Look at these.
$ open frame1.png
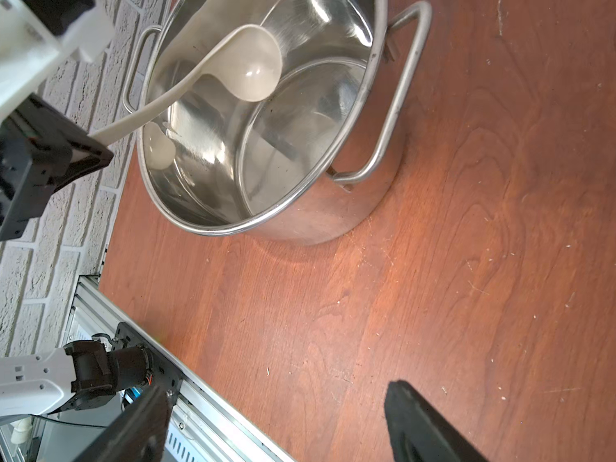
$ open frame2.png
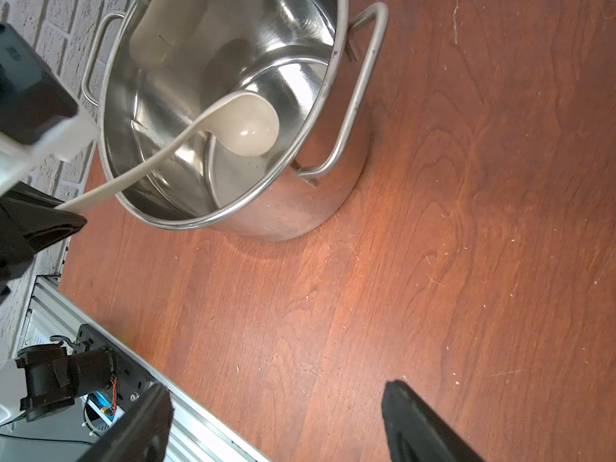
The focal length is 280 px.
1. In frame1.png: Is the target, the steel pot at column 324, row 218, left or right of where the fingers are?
right
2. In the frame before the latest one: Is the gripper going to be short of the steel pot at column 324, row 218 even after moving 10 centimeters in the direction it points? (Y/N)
Y.
